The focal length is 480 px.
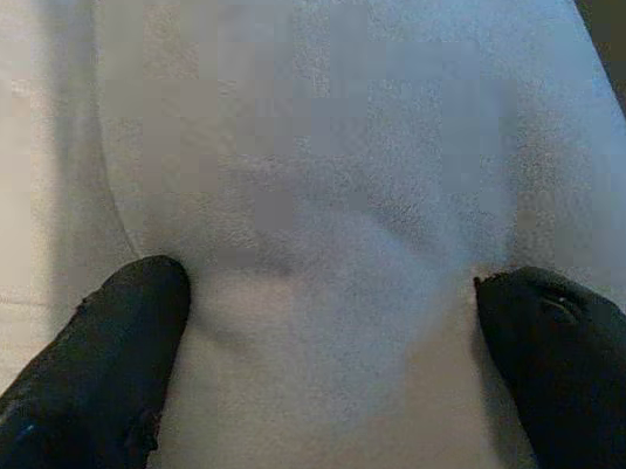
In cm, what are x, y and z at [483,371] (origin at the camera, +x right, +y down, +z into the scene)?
(3.1, 2.5, 8.8)

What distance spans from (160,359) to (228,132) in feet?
0.14

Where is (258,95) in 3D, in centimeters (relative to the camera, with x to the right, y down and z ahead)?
(-1.0, -2.6, 8.9)

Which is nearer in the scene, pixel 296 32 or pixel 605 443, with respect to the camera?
pixel 605 443

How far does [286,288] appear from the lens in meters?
0.09

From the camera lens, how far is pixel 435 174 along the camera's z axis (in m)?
0.09

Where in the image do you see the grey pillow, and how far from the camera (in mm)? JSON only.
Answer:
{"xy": [316, 166], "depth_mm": 88}

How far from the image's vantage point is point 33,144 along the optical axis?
0.602 feet

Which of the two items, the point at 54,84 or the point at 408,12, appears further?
the point at 54,84

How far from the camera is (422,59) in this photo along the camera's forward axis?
94mm

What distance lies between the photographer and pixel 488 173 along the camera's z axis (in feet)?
0.32

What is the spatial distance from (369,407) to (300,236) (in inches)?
1.26

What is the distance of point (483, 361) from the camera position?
89 millimetres

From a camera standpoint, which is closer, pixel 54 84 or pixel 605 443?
pixel 605 443

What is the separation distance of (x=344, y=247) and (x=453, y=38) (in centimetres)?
4.7

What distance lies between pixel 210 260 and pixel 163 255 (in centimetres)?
1.2

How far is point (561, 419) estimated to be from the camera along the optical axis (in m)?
0.07

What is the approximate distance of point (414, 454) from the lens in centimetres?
8.0
